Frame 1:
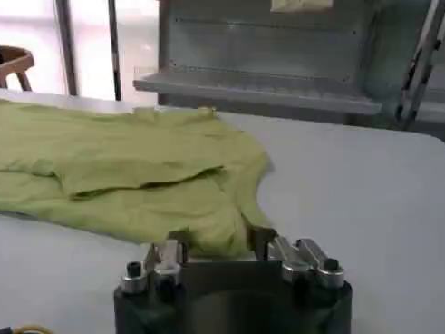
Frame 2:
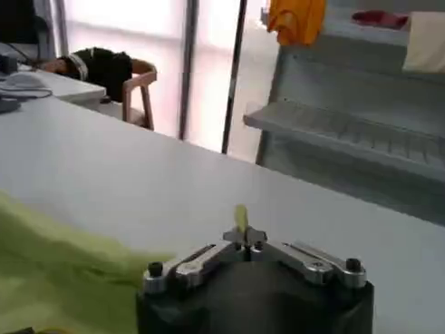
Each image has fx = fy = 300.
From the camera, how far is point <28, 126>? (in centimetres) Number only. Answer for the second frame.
65.4
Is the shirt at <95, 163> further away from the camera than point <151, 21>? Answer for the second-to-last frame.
No.
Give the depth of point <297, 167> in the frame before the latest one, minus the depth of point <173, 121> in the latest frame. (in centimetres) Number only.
-178.8
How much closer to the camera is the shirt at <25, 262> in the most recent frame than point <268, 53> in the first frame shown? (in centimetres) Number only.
107.6
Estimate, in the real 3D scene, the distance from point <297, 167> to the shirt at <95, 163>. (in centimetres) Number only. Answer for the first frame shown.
23.7
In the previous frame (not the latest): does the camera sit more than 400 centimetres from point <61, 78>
No.
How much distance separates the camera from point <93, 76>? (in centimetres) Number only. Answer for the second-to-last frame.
181.0
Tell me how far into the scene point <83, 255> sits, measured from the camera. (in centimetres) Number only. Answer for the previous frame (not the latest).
20.8
